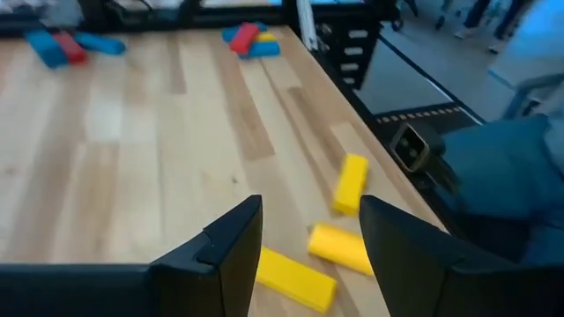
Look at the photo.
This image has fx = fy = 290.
To stop the longer yellow bar at (347, 195) from being pushed sideways into the red block at (241, 42), which side of the longer yellow bar at (347, 195) should a stopper go on, right or left, as the camera sees it?
Answer:
left
Scanning the image right to left, which of the red block at (241, 42) or the longer yellow bar at (347, 195) would the arm reach last?
Answer:
the red block
Suppose a person claims the longer yellow bar at (347, 195) is closer to the lens than the red block at (241, 42). Is that person right or wrong?
Answer:
right
